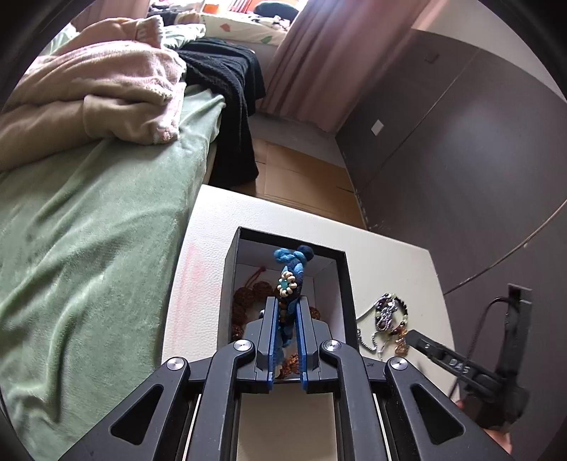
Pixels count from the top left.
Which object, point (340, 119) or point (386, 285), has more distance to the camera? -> point (340, 119)
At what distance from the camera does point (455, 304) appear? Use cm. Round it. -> 55 centimetres
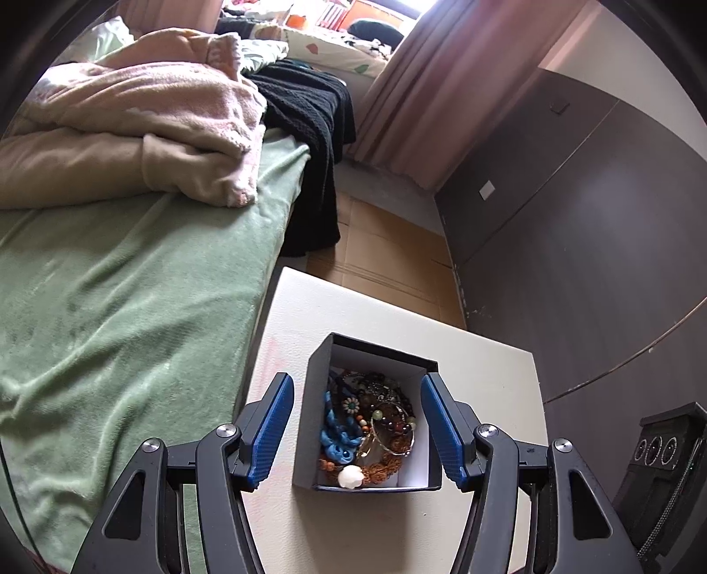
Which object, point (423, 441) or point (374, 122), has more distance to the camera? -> point (374, 122)
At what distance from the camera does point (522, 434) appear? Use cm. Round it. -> 31 centimetres
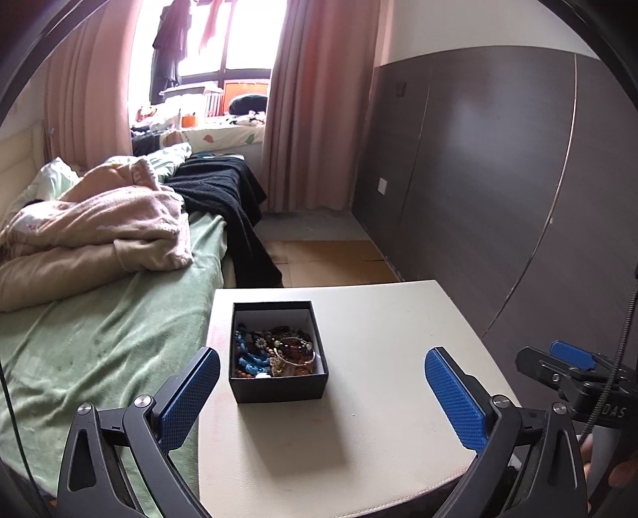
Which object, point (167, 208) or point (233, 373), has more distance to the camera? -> point (167, 208)
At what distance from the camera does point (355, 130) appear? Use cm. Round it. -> 140 centimetres
